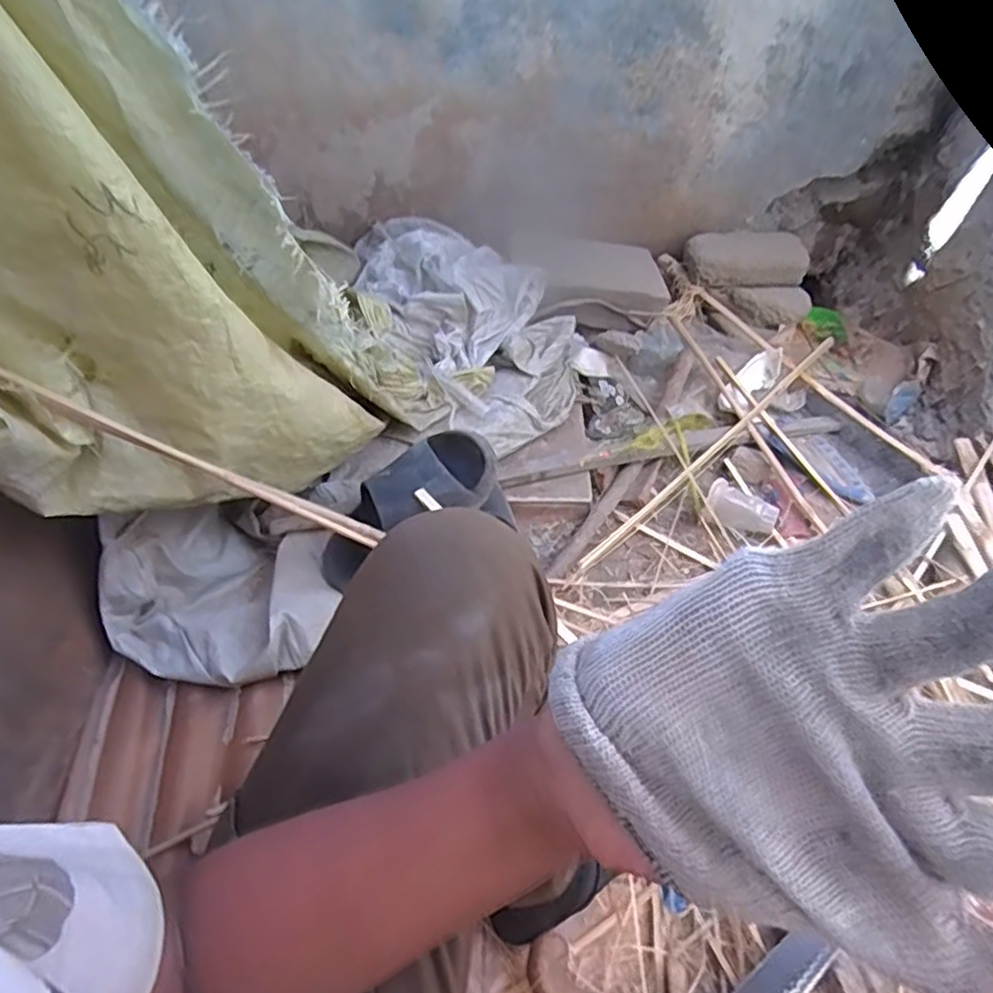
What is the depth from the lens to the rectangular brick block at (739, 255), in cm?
115.0
